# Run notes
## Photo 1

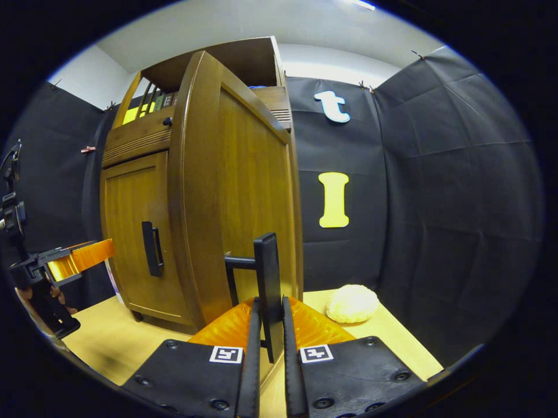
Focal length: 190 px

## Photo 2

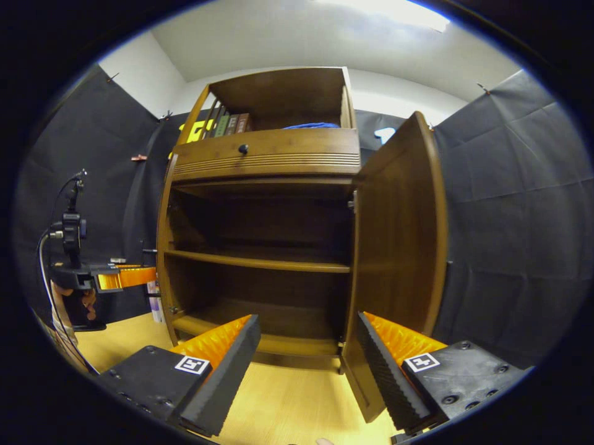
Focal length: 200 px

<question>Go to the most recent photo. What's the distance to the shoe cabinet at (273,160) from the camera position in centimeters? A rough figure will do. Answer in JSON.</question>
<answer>{"answer_cm": 33}</answer>
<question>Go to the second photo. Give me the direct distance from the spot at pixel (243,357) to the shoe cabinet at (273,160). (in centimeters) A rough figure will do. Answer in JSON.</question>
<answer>{"answer_cm": 32}</answer>
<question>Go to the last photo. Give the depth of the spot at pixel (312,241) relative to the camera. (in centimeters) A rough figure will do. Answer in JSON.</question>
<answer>{"answer_cm": 59}</answer>
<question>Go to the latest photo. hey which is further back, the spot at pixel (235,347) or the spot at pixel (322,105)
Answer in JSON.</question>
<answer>{"answer": "spot at pixel (322,105)"}</answer>
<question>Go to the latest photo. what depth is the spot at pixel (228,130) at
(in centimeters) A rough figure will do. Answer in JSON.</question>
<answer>{"answer_cm": 50}</answer>
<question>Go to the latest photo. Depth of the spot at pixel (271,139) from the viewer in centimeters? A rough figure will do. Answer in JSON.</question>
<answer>{"answer_cm": 34}</answer>
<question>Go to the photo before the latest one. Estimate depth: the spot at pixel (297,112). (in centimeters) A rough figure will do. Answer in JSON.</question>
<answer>{"answer_cm": 59}</answer>
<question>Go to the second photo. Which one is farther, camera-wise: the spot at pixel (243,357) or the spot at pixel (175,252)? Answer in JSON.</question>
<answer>{"answer": "spot at pixel (175,252)"}</answer>
